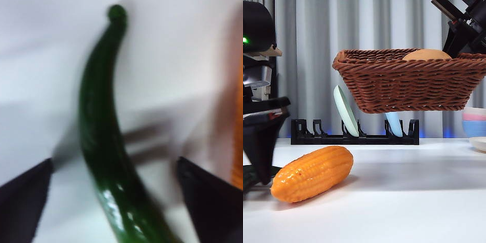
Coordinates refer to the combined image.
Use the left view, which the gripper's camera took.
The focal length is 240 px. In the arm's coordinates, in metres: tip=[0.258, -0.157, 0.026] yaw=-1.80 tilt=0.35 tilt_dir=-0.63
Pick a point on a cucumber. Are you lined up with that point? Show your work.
Cucumber: at (102, 128)
Spot straight below the gripper: (114, 165)
Offset right in the picture ~ -0.008 m
Offset up in the picture ~ 0.023 m
Picture right, in the arm's axes = (cos(yaw), sin(yaw)) = (cos(-1.80), sin(-1.80)) = (-0.227, -0.974)
Picture up, in the arm's axes = (-sin(yaw), cos(yaw)) = (0.974, -0.227)
Move = offset right * picture right + offset up * picture up = -0.008 * (-0.227, -0.974) + 0.023 * (0.974, -0.227) = (0.024, 0.003) m
Goal = tip + move = (0.258, -0.157) + (0.024, 0.003) = (0.282, -0.154) m
Length of the move = sqrt(0.024**2 + 0.003**2) = 0.024 m
Lined up (within 0.02 m)? 0.024 >= 0.02, so no
